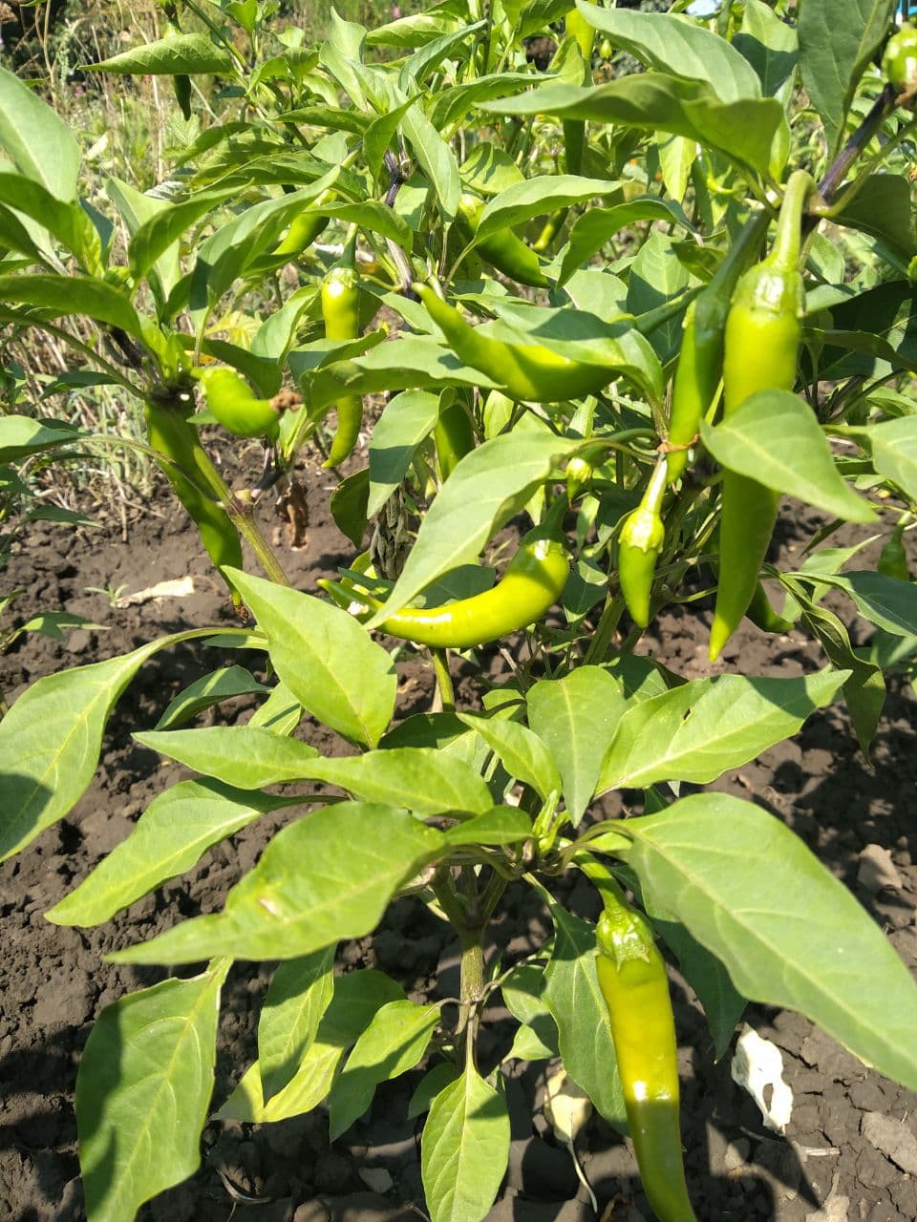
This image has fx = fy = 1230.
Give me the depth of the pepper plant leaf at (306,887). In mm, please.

That's 363 millimeters.

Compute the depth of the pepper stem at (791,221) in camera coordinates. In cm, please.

Roughly 36.8 centimeters.

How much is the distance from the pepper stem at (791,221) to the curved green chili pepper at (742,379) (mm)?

Estimated: 48 millimeters.

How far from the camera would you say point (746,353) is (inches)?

14.6 inches from the camera.

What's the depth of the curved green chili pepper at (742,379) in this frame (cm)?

37.6 centimeters, roughly.

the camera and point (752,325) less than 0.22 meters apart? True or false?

False.

